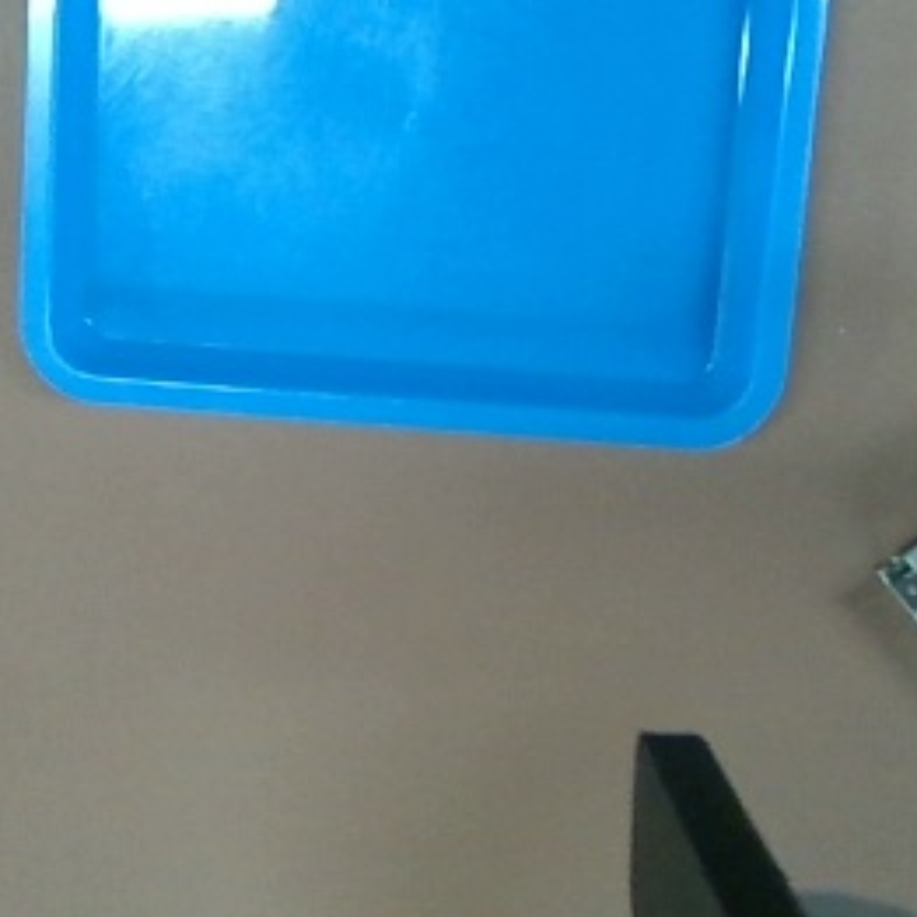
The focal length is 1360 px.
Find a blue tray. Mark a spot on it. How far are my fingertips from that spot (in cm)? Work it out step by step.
Where the fingertips would meet: at (233, 808), depth ≈ 16.4 cm
Blue tray: at (421, 96), depth ≈ 60.3 cm
Forward = object depth − fingertip depth = 60.3 − 16.4 = 43.9 cm
Right of the fingertips ≈ 5.6 cm
Down from the fingertips ≈ -15.1 cm
Total distance = √(forward² + right² + down²) = √(43.9² + 5.6² + (-15.1)²) = 46.8 cm
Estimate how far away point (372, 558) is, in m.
0.64
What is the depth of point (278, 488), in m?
0.63
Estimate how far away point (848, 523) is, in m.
0.62
